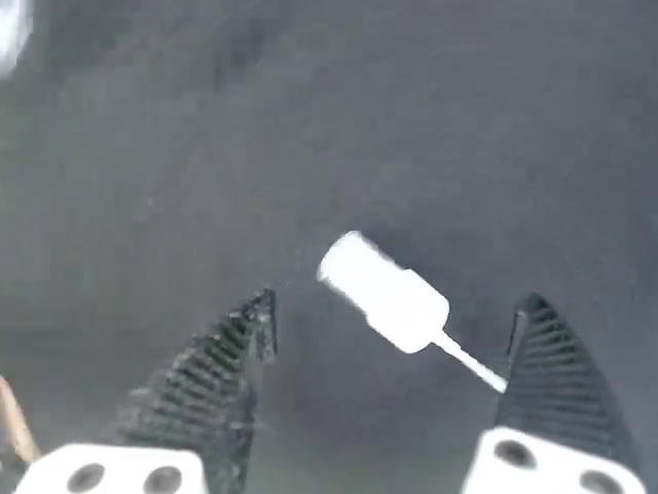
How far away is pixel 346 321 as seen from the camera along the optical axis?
18.1 centimetres

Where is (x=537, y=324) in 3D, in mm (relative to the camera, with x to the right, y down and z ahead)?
(48, 18, 104)

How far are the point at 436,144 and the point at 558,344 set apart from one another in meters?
0.077

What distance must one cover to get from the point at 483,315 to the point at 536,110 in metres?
0.079

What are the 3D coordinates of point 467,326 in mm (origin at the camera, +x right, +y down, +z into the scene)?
(58, 34, 187)

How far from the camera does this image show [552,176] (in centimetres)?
16.2

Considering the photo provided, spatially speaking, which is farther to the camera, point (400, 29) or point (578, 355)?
point (400, 29)

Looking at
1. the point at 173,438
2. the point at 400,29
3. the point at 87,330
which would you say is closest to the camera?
the point at 173,438

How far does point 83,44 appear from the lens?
13.3cm

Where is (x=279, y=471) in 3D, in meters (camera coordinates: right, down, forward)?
(-0.019, 0.104, 0.213)

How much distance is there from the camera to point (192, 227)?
6.24 inches

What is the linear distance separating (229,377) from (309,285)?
7.8cm

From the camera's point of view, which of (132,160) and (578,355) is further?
(132,160)

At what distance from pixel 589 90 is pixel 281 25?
99mm

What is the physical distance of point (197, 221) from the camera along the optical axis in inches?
6.21

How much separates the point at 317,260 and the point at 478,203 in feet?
0.198

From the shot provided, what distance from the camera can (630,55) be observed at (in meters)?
0.145

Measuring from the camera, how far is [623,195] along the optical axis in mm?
167

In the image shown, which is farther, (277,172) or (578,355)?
(277,172)

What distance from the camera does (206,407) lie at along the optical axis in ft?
0.293

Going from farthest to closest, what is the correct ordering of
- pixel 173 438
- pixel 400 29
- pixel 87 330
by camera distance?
pixel 87 330
pixel 400 29
pixel 173 438

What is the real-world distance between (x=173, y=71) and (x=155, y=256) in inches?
2.43

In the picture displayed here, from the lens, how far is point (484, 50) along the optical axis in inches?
5.58
